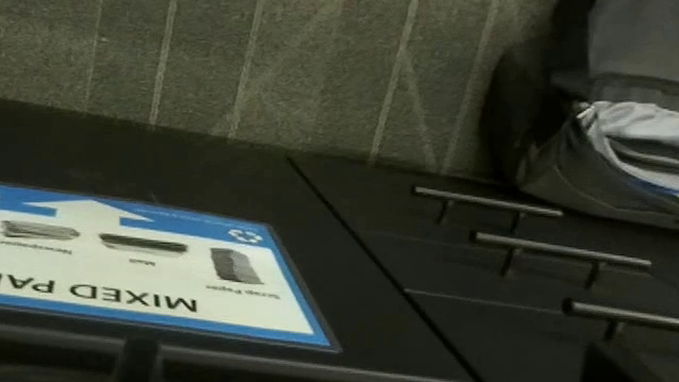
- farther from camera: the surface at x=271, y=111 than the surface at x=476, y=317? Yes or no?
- yes
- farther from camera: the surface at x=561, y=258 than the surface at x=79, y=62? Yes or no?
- no
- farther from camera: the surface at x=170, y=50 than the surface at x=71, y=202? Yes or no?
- yes
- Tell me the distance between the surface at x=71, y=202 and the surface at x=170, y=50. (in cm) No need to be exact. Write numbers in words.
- forty-eight centimetres
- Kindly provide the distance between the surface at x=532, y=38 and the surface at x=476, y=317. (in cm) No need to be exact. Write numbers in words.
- sixty-nine centimetres
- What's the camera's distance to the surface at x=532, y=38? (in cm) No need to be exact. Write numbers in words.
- one hundred twelve centimetres
